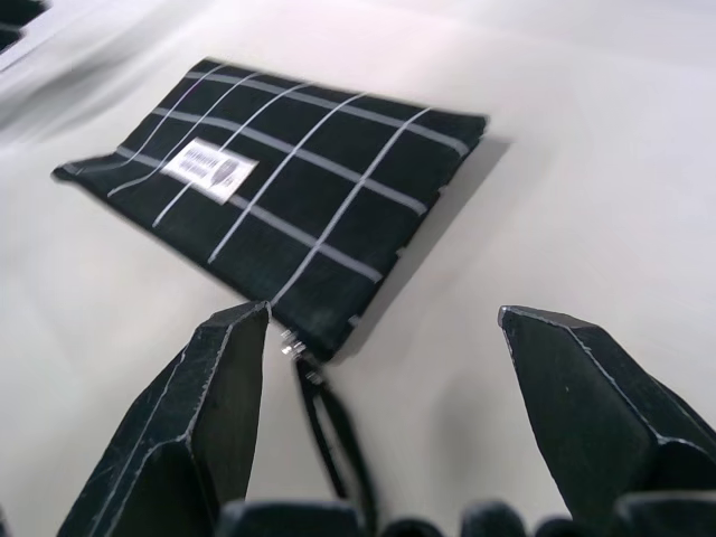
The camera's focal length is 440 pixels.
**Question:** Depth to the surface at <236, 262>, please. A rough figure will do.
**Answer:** 20 centimetres.

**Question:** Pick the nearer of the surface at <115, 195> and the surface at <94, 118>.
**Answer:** The surface at <115, 195>.

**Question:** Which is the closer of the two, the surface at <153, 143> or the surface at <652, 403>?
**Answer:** The surface at <652, 403>.

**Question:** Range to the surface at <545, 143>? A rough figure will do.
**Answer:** 20 centimetres.

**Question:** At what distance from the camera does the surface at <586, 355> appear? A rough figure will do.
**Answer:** 7 centimetres.

